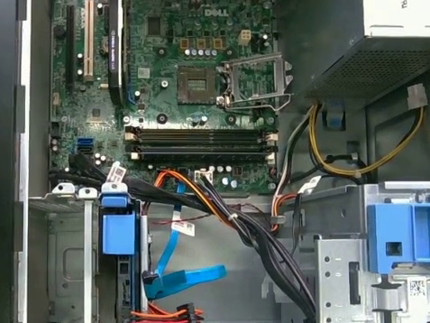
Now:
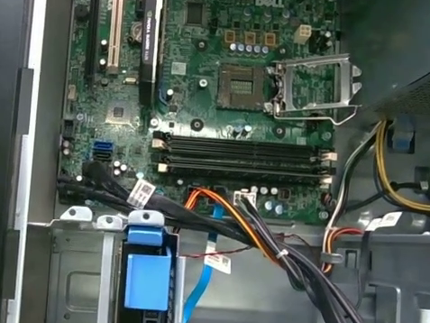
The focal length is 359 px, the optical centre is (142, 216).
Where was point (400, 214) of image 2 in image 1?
[320, 177]
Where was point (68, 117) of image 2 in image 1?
[54, 120]
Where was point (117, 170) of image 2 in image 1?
[98, 161]
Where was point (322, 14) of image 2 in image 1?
[260, 20]
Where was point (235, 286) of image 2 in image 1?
[205, 251]
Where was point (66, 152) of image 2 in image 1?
[54, 148]
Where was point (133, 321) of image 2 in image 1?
[111, 264]
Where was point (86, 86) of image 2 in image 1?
[67, 93]
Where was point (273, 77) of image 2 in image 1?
[223, 74]
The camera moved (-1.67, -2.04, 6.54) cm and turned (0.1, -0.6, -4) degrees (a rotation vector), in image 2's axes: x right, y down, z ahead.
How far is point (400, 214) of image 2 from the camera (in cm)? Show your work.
Same point in image 1: (320, 177)
Lens distortion: too large to triangulate
Depth ≈ 24.1 cm
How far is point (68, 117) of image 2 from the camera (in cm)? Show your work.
Same point in image 1: (54, 120)
Lens distortion: small
Without the rotation = (54, 120) rotated by (-0.1, 0.6, 4) degrees = (65, 115)
Shift in x = 65 - 68 = -3 px, too small to triangulate
Depth ≈ 32.0 cm
